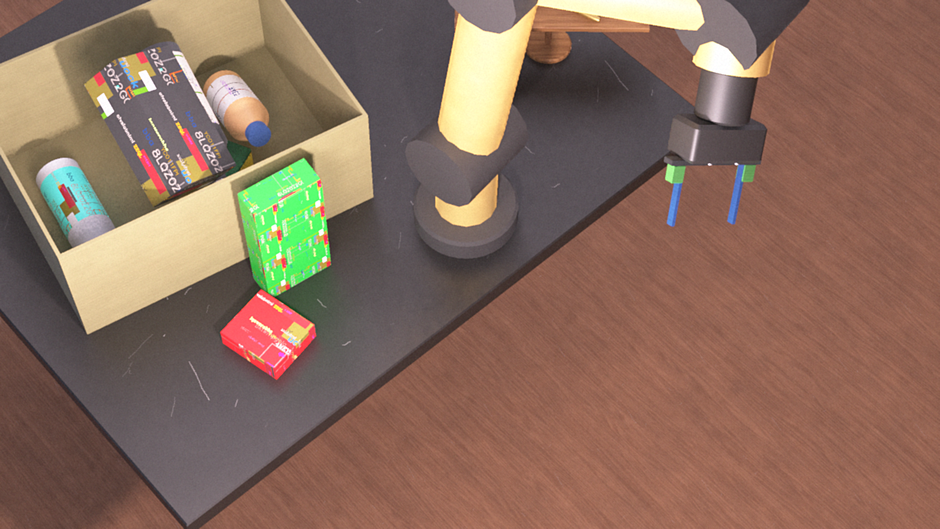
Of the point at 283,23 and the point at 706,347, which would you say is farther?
the point at 706,347

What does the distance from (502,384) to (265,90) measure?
74.3 centimetres

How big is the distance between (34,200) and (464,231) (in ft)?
1.829

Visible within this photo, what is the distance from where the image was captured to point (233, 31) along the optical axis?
2088 millimetres

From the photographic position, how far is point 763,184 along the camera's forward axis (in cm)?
283.7

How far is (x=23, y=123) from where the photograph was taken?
200.2 centimetres

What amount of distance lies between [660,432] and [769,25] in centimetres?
114.6

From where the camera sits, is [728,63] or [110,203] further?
[110,203]

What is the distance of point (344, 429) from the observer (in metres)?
2.558

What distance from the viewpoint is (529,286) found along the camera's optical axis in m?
2.712

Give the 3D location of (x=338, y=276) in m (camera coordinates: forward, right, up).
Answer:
(1.949, -0.164, -0.015)

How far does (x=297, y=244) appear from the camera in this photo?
6.153ft

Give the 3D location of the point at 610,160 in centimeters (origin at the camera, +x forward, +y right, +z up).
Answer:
(205.3, 18.5, 13.7)

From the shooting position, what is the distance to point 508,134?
1848mm

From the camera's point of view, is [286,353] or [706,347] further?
[706,347]

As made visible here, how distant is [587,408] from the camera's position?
2584mm

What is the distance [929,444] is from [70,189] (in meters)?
1.448
